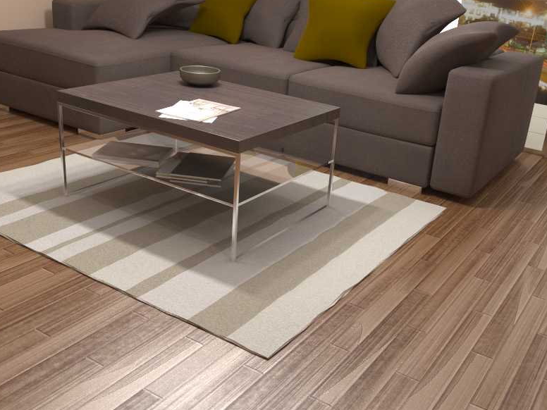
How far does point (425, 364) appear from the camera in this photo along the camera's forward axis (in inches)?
84.8

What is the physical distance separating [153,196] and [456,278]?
1618 millimetres

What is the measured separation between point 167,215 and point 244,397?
54.6 inches

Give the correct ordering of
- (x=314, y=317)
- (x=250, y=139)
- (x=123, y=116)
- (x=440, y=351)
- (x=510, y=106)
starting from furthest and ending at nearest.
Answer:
1. (x=510, y=106)
2. (x=123, y=116)
3. (x=250, y=139)
4. (x=314, y=317)
5. (x=440, y=351)

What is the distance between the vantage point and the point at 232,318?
2.34 m

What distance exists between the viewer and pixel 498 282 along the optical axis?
2.74 m

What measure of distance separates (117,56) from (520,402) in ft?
10.6

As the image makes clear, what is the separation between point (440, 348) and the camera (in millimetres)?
2248

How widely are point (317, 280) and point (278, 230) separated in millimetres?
505

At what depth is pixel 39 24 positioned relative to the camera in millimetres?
5237

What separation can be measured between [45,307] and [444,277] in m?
1.64

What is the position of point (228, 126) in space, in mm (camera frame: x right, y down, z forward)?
(-196, -340, 2714)

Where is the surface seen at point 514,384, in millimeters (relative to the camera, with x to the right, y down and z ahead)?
(814, 608, 2076)

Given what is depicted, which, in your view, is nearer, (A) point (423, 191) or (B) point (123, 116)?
(B) point (123, 116)

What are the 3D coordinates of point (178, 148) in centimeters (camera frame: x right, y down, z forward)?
(-50, -30, 331)

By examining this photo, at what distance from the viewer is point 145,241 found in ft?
9.42

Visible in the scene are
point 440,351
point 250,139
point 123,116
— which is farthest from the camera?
point 123,116

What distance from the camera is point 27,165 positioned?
3.70 metres

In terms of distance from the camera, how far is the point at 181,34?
4928 mm

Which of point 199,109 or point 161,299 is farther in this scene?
point 199,109

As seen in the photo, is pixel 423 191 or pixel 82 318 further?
pixel 423 191

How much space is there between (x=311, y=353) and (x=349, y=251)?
81cm

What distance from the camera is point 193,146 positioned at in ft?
11.0
